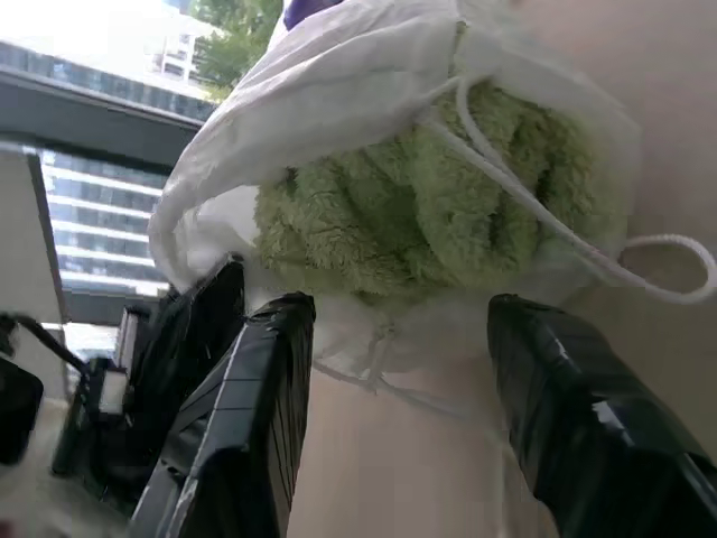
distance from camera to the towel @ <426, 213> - 4.5 inches
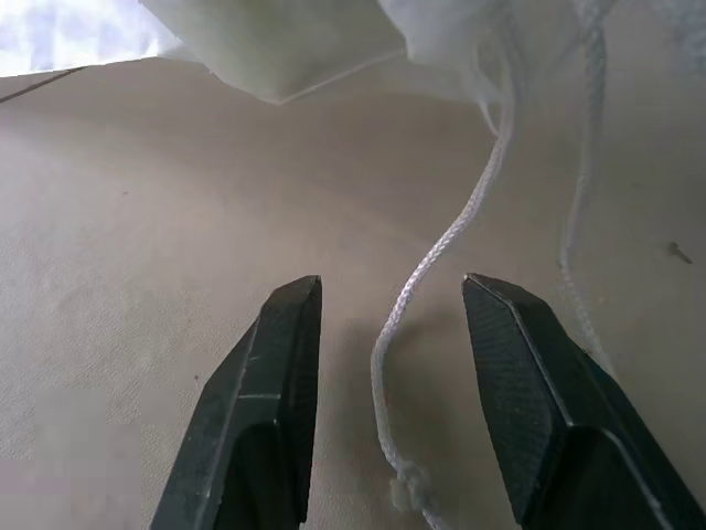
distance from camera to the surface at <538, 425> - 2.5 inches
